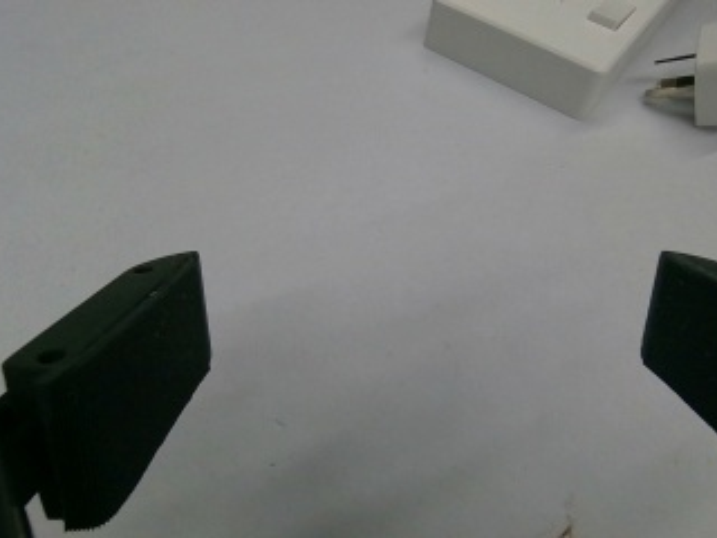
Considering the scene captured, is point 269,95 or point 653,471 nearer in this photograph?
point 653,471

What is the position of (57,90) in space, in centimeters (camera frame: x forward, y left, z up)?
(19.7, 11.7, 6.9)

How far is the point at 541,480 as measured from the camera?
121mm

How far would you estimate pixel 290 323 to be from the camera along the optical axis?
0.144 metres

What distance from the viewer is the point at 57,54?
0.211 m

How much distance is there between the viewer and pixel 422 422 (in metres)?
0.129

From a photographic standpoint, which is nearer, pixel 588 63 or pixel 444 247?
pixel 444 247

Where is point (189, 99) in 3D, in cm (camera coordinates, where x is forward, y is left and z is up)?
(19.9, 6.7, 6.7)

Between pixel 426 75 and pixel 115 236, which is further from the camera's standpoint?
pixel 426 75

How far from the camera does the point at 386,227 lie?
0.166 m

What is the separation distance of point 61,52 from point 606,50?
228mm

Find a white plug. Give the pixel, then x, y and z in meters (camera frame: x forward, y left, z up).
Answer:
(711, 72), at (0.187, -0.144, 0.080)

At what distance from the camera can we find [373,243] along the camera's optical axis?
0.531 ft

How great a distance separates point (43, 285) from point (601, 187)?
19.2 centimetres

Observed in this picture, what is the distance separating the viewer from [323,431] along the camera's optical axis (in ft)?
0.415

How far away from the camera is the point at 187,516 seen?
11.5 centimetres

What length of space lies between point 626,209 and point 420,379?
4.22 inches
